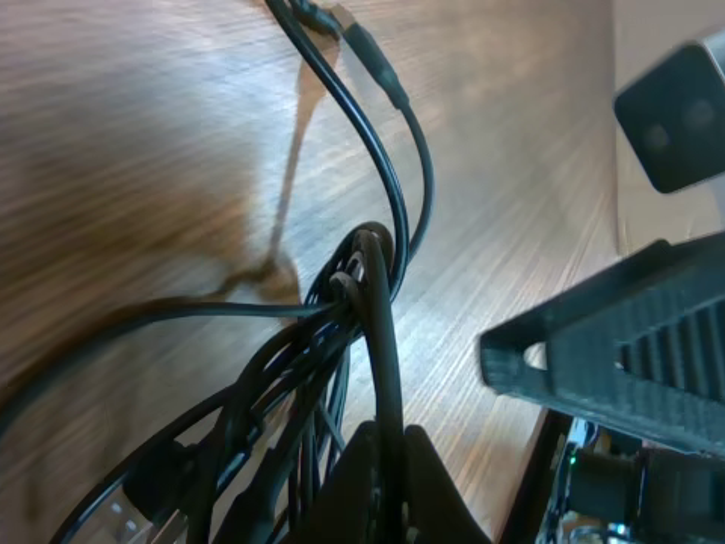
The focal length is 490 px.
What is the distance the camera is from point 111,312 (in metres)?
0.136

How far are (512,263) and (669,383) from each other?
29.6cm

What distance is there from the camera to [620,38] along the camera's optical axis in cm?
71.5

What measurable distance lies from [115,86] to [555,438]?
48.3cm

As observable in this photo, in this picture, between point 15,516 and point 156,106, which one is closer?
point 15,516

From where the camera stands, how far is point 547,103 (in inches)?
17.67

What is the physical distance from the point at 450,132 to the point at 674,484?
14.01 inches

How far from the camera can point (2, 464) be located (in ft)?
0.386

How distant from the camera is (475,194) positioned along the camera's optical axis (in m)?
0.325

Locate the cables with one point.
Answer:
(363, 287)

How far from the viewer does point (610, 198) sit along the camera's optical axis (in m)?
0.751

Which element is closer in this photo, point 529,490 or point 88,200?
point 88,200

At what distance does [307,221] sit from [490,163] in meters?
0.195

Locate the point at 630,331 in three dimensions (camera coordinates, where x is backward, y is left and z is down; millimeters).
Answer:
(-101, -58, 13)

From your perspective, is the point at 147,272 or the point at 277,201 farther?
the point at 277,201

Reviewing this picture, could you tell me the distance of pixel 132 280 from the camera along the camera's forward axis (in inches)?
5.51

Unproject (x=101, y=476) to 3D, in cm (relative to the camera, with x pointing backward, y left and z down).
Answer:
(-13.6, 7.0, 5.5)

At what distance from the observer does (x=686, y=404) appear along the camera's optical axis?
0.325 ft
